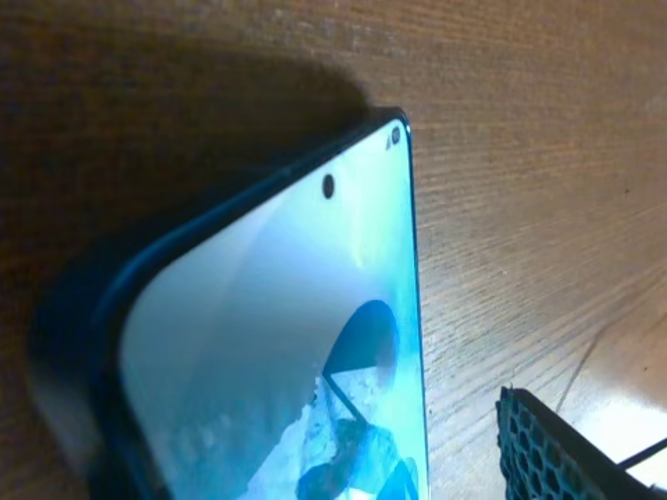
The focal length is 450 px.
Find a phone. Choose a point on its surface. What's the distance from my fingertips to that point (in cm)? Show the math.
Where the fingertips would meet: pixel (396, 410), depth ≈ 9.5 cm
Phone: pixel (225, 338), depth ≈ 6.5 cm
Forward = object depth − fingertip depth = 6.5 − 9.5 = -3.0 cm
Right of the fingertips ≈ -2.4 cm
Down from the fingertips ≈ -2.1 cm
Distance = √(forward² + right² + down²) = √((-3.0)² + (-2.4)² + (-2.1)²) = 4.4 cm
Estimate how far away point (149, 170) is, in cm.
6.9
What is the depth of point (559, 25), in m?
0.137
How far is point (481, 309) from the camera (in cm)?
15.0
